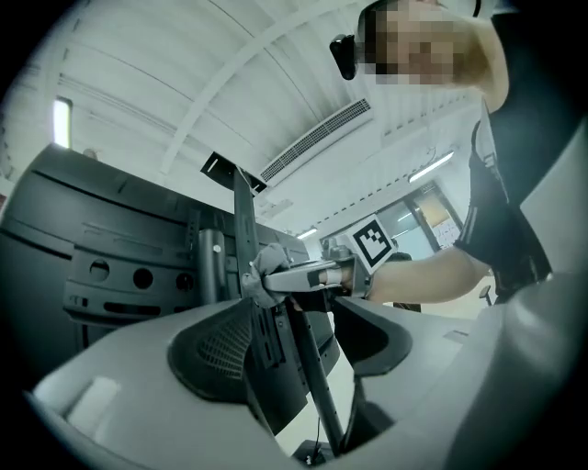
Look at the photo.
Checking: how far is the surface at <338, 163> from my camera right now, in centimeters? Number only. 160.6
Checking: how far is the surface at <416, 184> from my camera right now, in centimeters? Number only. 283.1
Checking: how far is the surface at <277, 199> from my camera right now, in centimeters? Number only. 194.5
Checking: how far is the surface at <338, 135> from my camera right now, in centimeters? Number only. 125.1
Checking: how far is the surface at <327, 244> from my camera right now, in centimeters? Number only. 23.3
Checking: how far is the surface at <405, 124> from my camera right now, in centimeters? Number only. 145.4
